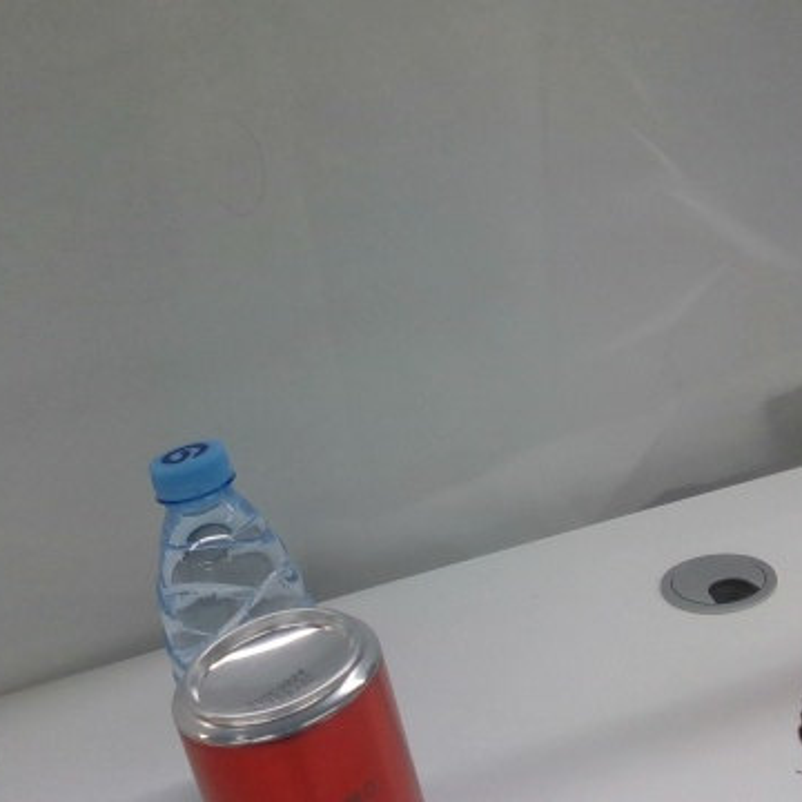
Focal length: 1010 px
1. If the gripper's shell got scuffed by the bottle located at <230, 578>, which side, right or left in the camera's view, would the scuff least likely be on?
right
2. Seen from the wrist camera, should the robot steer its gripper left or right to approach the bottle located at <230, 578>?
left
